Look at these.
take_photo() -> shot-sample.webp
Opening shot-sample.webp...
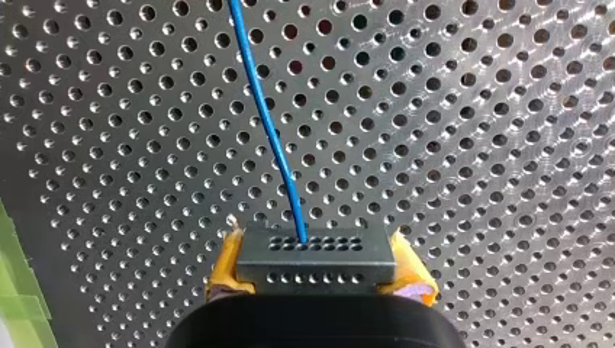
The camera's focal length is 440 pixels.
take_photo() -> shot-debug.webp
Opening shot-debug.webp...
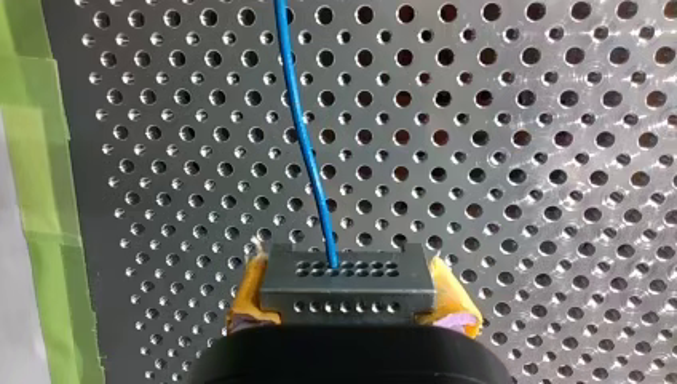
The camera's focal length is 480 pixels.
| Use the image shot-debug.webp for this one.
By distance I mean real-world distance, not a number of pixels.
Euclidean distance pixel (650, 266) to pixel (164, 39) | 0.286m |
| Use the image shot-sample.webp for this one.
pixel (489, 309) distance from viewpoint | 0.334m |
